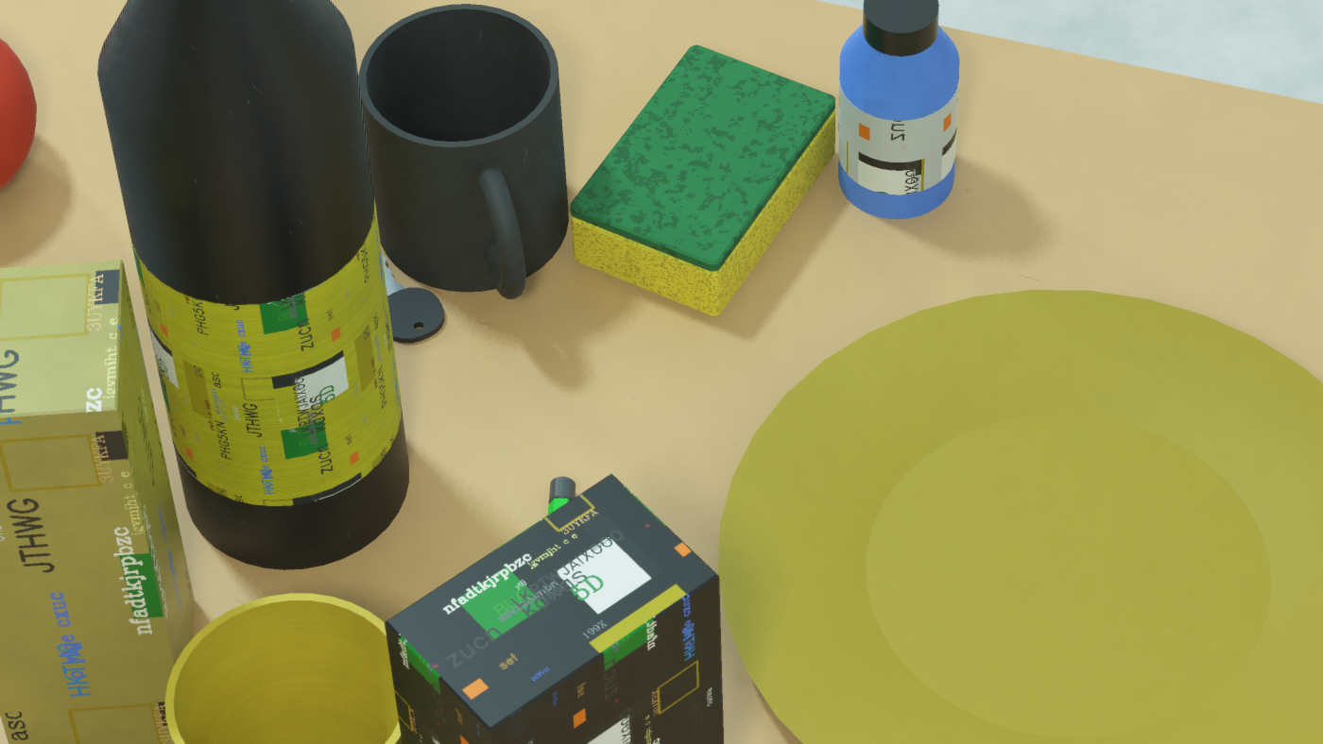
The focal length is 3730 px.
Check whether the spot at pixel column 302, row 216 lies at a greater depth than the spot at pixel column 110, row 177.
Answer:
no
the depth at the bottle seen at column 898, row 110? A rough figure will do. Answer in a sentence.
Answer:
Measured from the camera, the bottle seen at column 898, row 110 is 1.5 meters away.
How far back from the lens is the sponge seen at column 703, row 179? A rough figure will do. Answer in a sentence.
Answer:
The distance from the camera to the sponge seen at column 703, row 179 is 1.5 meters.
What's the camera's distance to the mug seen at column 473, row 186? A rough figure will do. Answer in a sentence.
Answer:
The depth of the mug seen at column 473, row 186 is 1.5 meters.
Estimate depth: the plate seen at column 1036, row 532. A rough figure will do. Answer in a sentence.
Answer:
The distance from the camera to the plate seen at column 1036, row 532 comes out to 1.4 meters.
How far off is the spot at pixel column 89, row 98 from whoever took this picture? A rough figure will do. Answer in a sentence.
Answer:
From the viewpoint of this photo, the spot at pixel column 89, row 98 is 1.6 meters away.
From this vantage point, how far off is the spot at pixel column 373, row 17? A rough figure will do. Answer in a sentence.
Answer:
The distance from the camera to the spot at pixel column 373, row 17 is 1.6 meters.
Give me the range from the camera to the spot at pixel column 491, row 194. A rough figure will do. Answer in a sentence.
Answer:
The camera is separated from the spot at pixel column 491, row 194 by 1.4 meters.
